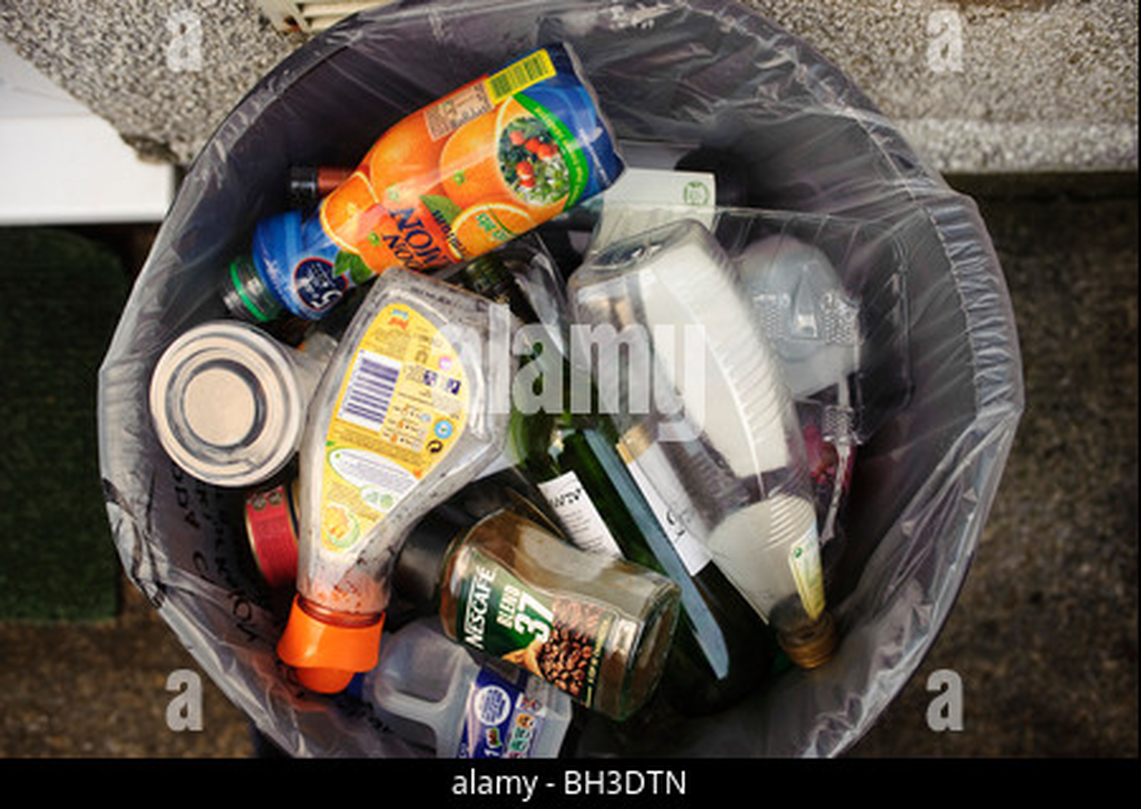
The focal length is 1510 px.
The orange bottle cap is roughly 45 mm across.
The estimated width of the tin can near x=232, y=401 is 73 mm.
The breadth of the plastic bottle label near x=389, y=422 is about 55 mm.
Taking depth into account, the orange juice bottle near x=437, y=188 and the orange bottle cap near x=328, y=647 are 208 mm apart.
